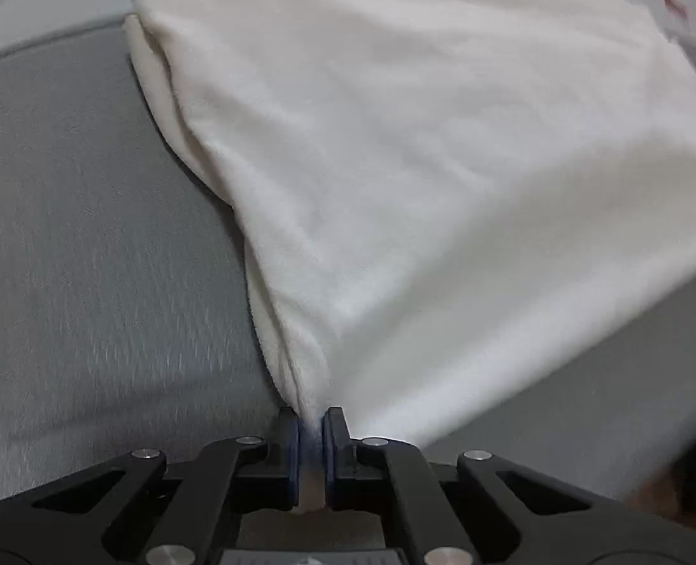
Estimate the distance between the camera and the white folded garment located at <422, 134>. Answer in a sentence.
The depth of the white folded garment located at <422, 134> is 205 millimeters.
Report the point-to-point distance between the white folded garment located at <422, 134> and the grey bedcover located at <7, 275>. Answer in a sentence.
The actual distance between the white folded garment located at <422, 134> and the grey bedcover located at <7, 275> is close to 195 millimeters.
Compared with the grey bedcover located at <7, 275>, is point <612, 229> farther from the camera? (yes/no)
Yes
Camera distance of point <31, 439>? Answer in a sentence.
As far as I can tell, point <31, 439> is 151 millimeters from the camera.
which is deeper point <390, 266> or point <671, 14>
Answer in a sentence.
When point <390, 266> and point <671, 14> are compared by camera distance, the farther is point <671, 14>.
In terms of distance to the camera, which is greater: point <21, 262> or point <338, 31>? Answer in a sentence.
When point <21, 262> and point <338, 31> are compared by camera distance, the farther is point <338, 31>.
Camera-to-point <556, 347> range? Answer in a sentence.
The distance between the lens and point <556, 347> is 203 millimeters.
